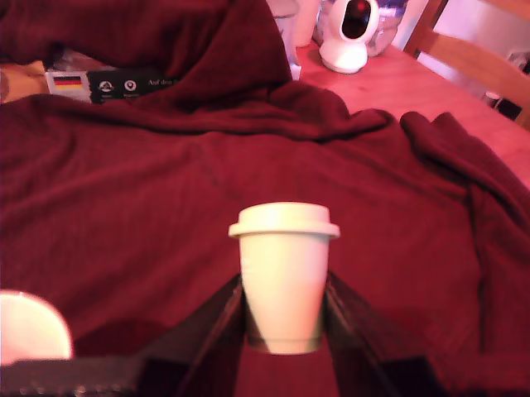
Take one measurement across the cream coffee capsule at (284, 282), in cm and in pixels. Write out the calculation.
Actual span ≈ 4.3 cm
Opposite edges: (284, 202), (284, 354)
Apparent span = 354 - 202 = 152 px
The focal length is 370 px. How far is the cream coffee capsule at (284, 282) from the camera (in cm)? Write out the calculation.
Distance from the camera = focal length * actual span / apparent span = 370 * 4.3 / 152 = 10.5 cm
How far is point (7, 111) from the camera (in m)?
0.39
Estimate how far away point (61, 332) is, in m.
0.18
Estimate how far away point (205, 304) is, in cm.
10.3
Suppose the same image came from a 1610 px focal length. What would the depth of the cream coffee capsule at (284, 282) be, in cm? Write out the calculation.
Distance from the camera = focal length * actual span / apparent span = 1610 * 4.3 / 152 = 45.5 cm
